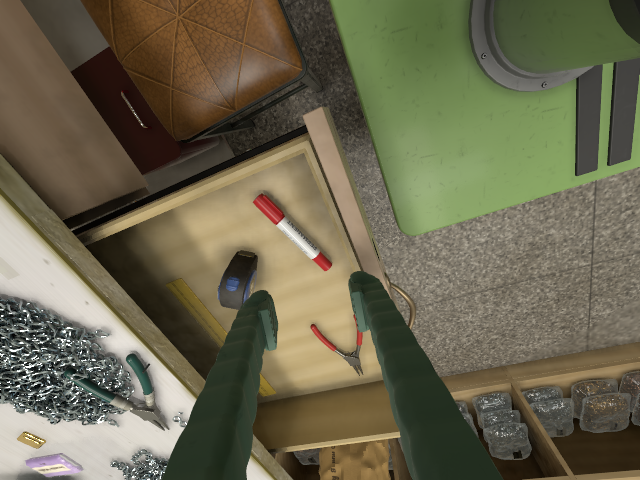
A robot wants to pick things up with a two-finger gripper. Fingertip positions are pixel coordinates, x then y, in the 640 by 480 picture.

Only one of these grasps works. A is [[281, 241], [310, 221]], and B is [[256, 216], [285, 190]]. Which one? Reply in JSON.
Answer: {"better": "A", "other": "off_balance"}

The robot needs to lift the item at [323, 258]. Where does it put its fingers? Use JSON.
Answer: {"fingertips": [[285, 239], [306, 223]]}

